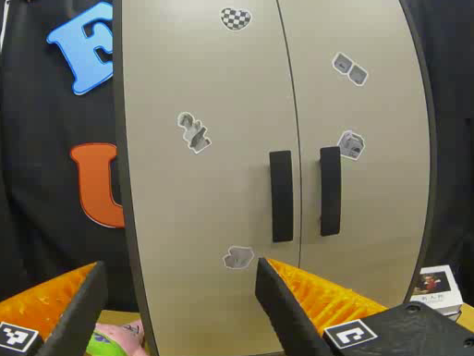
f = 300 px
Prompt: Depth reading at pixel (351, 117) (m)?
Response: 0.426 meters.

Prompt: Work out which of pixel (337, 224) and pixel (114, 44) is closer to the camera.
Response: Pixel (114, 44).

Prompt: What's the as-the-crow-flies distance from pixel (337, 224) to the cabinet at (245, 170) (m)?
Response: 0.174 meters.

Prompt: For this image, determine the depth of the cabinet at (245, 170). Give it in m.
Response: 0.429 meters.

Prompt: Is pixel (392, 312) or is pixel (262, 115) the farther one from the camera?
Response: Pixel (262, 115).

